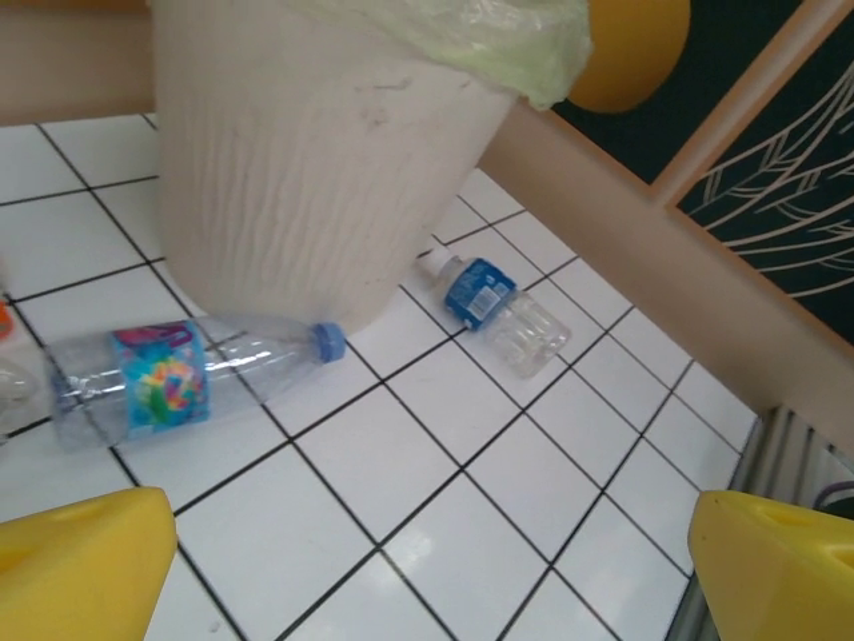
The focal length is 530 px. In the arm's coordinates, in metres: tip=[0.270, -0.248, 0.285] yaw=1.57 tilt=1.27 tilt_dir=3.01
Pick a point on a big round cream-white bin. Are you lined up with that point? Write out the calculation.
Big round cream-white bin: at (308, 160)
Where the gripper would land if lowered vertically: below the picture
Gap right in the picture ≈ -0.041 m
Gap up in the picture ≈ 0.242 m
Picture right, in the arm's axes = (cos(yaw), sin(yaw)) = (cos(1.57), sin(1.57)) = (0.001, 1.000)
Picture up, in the arm's axes = (-sin(yaw), cos(yaw)) = (-1.000, 0.001)
Move = gap right × picture right + gap up × picture up = -0.041 × (0.001, 1.000) + 0.242 × (-1.000, 0.001) = (-0.242, -0.041) m
New position = tip + move = (0.270, -0.248) + (-0.242, -0.041) = (0.028, -0.289) m
Length of the move = √((-0.242)² + (-0.041)²) = 0.245 m
Lined up (within 0.02 m)? 0.245 ≥ 0.02, so no
